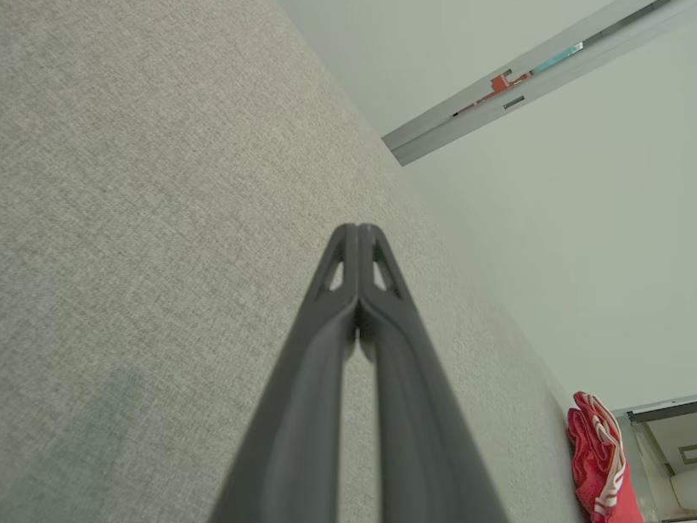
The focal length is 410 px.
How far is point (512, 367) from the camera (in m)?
0.46
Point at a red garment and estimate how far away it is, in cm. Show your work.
Location: (599, 463)
Opposite edges: (573, 472), (625, 459)
Size in pixels = √((625 − 573)² + (472 − 459)²) = 54 px
Real size ≈ 6.2 cm
Distance from the camera = focal length × real size / size in pixels = 410 × 6.2 / 54 = 47.1 cm
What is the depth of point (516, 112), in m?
0.71
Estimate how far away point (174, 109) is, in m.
0.21
